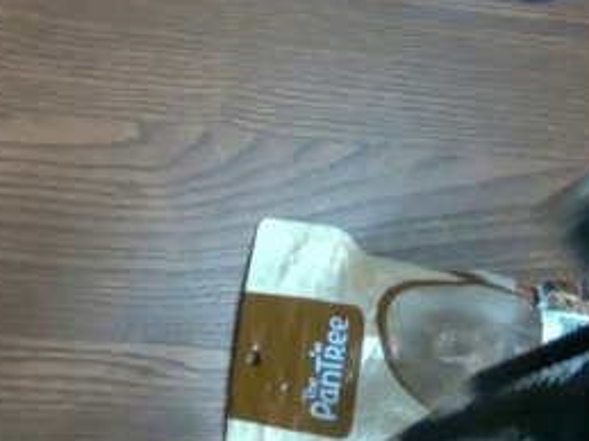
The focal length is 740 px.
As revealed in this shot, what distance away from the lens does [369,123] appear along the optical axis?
441 mm

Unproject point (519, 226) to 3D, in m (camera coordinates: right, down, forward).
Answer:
(0.134, 0.004, 0.450)

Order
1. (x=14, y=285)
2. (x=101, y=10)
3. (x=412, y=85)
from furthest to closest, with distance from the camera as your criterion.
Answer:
1. (x=412, y=85)
2. (x=101, y=10)
3. (x=14, y=285)

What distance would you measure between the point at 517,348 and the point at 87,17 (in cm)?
31.1

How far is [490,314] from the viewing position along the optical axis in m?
0.435

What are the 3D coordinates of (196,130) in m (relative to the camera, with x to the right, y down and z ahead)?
(-0.056, -0.050, 0.420)

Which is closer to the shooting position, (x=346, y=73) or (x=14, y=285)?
(x=14, y=285)

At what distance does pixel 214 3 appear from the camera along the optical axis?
0.434 m

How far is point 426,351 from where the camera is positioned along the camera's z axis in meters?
0.425

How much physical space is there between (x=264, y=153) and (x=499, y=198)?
0.144m

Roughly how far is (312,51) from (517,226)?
6.32 inches

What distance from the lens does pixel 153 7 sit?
427 millimetres

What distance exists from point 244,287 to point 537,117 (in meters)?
0.210

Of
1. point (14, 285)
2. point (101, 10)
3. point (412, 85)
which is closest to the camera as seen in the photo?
point (14, 285)

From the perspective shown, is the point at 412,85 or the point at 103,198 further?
the point at 412,85

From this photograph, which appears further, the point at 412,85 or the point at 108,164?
the point at 412,85

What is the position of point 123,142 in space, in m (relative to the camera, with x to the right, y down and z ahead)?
(-0.095, -0.043, 0.411)

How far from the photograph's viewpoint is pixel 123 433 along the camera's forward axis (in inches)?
15.20

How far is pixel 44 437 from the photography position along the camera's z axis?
0.378 meters

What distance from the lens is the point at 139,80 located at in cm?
41.8

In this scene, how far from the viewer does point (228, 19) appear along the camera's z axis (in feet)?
1.425

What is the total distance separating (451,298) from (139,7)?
0.246 meters

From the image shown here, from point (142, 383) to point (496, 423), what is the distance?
20.8 cm
